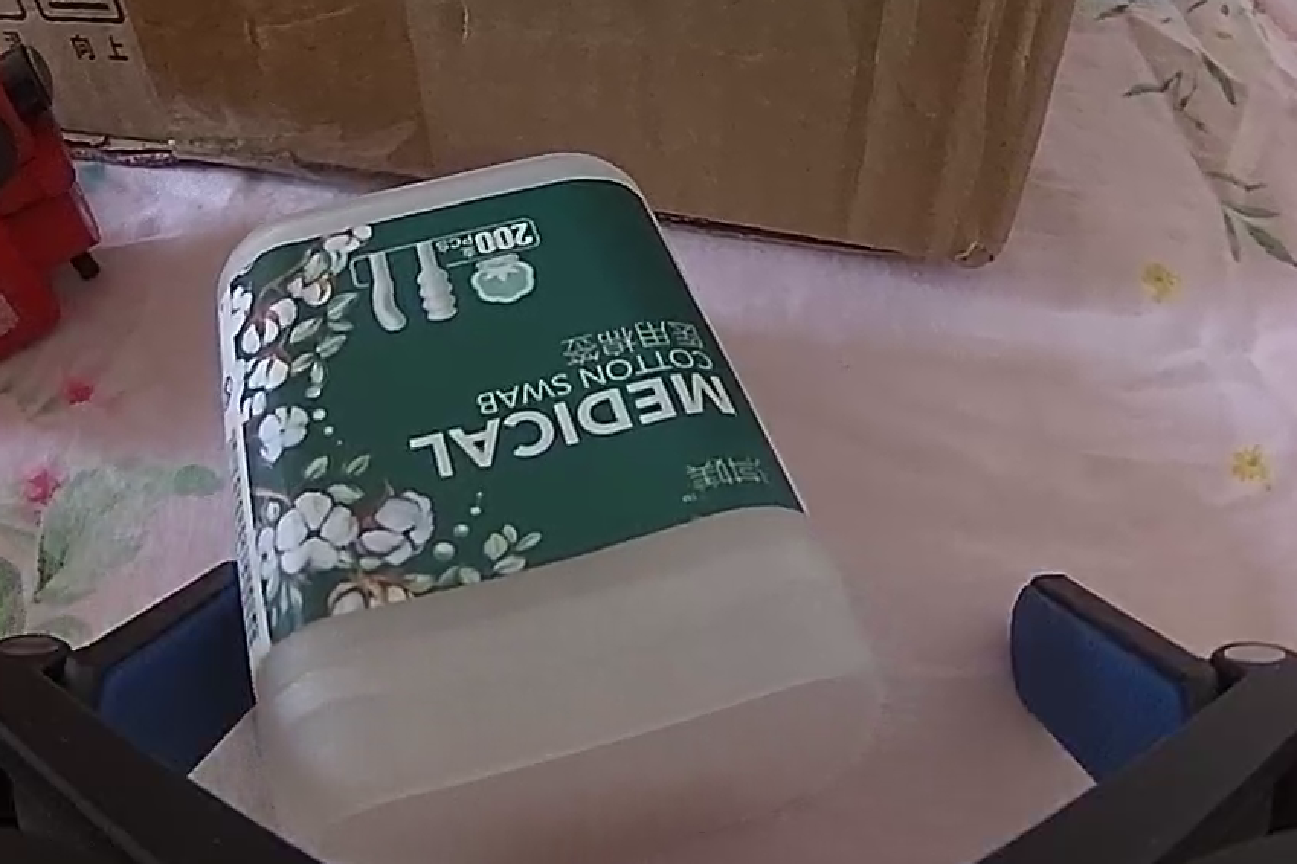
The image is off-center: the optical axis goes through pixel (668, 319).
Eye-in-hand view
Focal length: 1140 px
Question: quick one: x, y, z of the green label from the camera in centimetres? axes x right, y down, z forward.
Answer: (-1.9, 0.8, 12.5)

